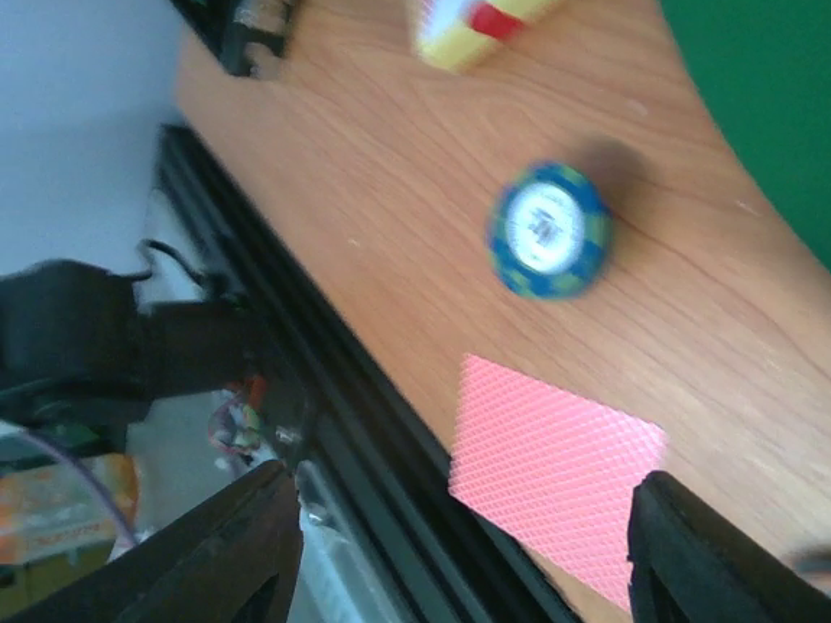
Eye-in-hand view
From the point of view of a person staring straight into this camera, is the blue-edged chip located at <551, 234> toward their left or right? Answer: left
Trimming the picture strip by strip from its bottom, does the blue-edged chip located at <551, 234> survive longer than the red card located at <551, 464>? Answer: yes
